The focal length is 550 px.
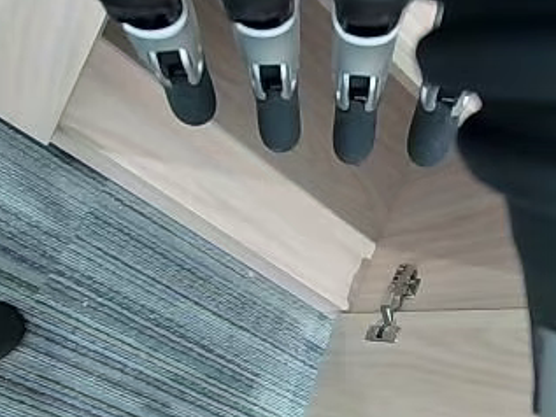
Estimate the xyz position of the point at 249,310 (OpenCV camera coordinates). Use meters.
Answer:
(-0.039, 0.142, 0.753)

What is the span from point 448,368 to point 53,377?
17.29 inches

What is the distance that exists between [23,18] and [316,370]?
1.685ft

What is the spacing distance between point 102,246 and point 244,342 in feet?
0.73

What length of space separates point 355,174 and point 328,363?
272 millimetres

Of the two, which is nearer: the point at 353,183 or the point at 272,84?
the point at 272,84

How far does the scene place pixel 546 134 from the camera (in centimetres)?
6.1

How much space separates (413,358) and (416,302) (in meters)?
0.07

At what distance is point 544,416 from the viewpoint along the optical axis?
0.07 m

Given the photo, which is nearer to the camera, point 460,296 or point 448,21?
point 448,21

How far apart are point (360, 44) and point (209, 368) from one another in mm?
619

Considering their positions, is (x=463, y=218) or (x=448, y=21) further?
(x=463, y=218)

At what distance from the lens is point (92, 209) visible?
68.3cm

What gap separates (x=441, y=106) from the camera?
0.15 m

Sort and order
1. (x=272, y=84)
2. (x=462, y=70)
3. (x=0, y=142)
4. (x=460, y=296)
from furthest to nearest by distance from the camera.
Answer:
(x=0, y=142), (x=460, y=296), (x=272, y=84), (x=462, y=70)

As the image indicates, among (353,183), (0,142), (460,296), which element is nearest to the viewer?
(460,296)

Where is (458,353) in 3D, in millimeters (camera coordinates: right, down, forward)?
(185, 148, 539)

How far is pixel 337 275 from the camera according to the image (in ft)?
2.50

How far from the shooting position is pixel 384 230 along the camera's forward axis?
28.69 inches

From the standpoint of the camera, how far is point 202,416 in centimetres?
69.4

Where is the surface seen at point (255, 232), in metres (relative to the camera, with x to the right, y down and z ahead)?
(-0.029, 0.032, 0.713)

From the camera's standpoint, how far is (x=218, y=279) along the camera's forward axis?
74.2 centimetres

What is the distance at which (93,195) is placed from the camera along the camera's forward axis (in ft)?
2.25
